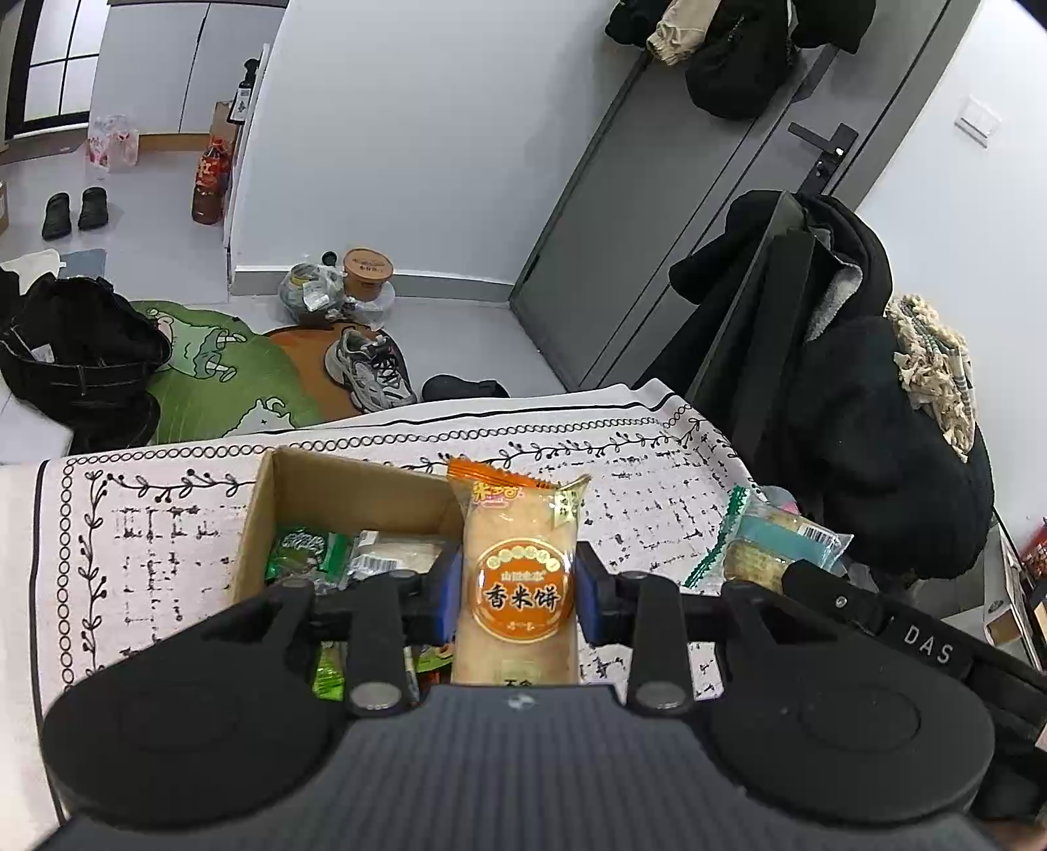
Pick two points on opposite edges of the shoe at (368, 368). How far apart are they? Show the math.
Real size ≈ 16.4 cm
Edge pixels: (334, 381), (402, 357)
Apparent size = √((402 - 334)² + (381 - 357)²) = 72 px
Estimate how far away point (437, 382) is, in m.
1.182
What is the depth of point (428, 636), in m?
0.095
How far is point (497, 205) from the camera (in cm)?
133.1
